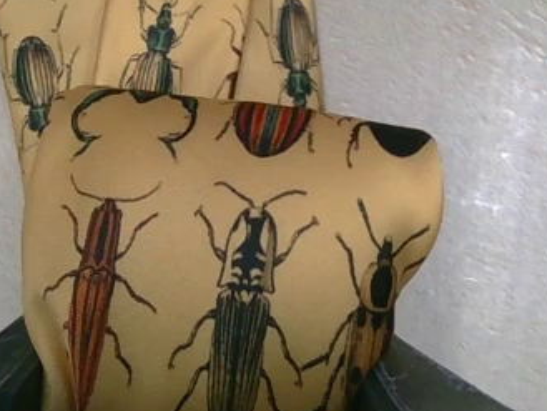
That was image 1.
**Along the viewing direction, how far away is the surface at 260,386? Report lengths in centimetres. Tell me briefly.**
The surface at 260,386 sits about 9.6 cm away.

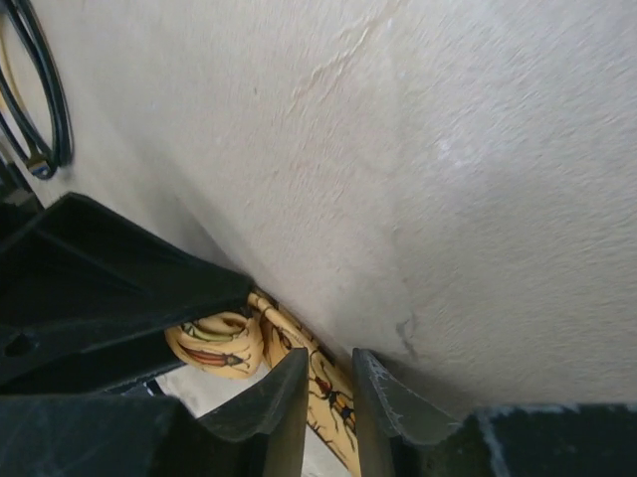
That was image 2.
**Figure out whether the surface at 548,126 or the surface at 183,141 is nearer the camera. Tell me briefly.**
Should be the surface at 548,126.

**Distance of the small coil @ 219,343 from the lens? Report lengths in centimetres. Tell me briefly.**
The depth is 17.0 cm.

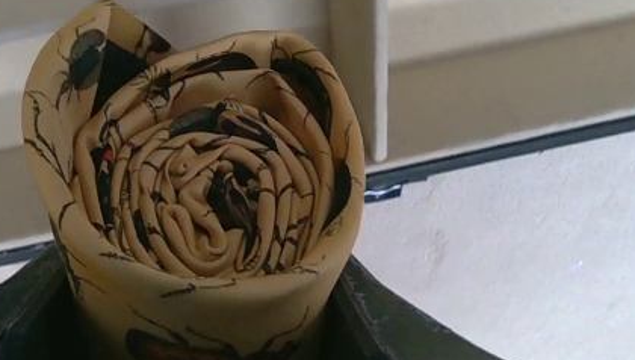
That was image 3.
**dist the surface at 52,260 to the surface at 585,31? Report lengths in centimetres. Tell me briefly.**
Straight line: 19.0 cm.

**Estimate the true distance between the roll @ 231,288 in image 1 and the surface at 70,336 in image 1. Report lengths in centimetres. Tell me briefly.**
It comes to 2.2 cm.

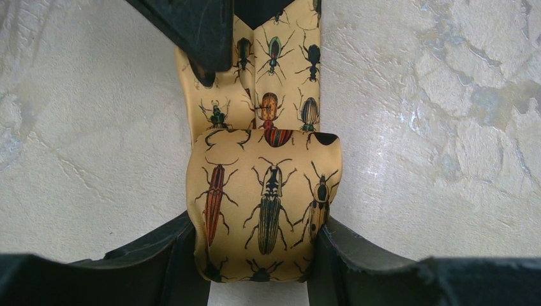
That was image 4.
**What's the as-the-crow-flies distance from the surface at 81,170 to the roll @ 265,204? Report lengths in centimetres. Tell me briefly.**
Estimated: 12.2 cm.

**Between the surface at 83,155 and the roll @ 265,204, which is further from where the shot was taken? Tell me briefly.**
The surface at 83,155 is further.

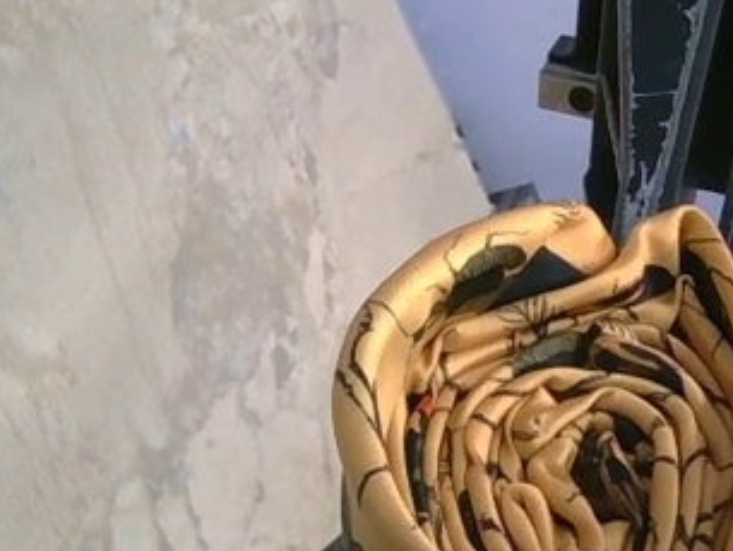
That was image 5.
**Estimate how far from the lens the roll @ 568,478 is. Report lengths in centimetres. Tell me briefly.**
The camera is 11.3 cm from the roll @ 568,478.

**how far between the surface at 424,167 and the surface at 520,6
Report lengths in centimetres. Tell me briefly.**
Looks like 13.7 cm.

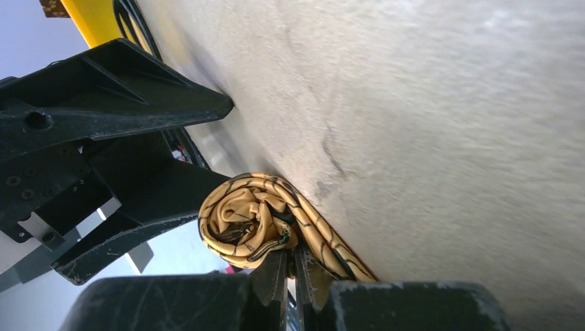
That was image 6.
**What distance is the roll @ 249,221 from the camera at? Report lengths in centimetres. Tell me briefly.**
The depth is 13.5 cm.

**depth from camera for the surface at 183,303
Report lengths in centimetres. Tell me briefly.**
That's 3.2 cm.

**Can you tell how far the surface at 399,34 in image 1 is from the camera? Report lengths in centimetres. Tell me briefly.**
About 16.5 cm from the camera.

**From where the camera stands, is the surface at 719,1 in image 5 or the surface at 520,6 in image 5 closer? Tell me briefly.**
That would be the surface at 719,1 in image 5.

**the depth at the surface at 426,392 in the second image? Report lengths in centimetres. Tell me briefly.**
Looks like 13.4 cm.

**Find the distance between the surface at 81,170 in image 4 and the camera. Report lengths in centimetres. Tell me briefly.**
About 15.6 cm from the camera.

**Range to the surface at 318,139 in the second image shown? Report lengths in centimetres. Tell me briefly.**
Roughly 13.2 cm from the viewpoint.

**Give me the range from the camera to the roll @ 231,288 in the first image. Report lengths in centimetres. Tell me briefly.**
Estimated at 9.5 cm.

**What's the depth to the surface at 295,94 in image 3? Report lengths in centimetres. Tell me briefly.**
Around 13.0 cm.

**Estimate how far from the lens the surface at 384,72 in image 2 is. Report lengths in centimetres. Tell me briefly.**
Close to 10.8 cm.

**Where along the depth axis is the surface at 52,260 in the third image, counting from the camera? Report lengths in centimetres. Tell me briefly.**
The camera is 11.0 cm from the surface at 52,260 in the third image.

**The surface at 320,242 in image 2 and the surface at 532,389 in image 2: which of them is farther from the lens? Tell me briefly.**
It would be the surface at 320,242 in image 2.

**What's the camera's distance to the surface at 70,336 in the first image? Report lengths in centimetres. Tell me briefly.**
9.5 cm.

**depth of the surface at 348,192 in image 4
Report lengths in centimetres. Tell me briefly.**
15.7 cm from the camera.

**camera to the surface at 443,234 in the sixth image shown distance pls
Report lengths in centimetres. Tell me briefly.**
Close to 6.0 cm.

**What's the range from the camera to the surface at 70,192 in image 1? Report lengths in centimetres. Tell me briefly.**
Looks like 9.8 cm.

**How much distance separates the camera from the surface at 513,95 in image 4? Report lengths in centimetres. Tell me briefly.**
About 16.5 cm from the camera.

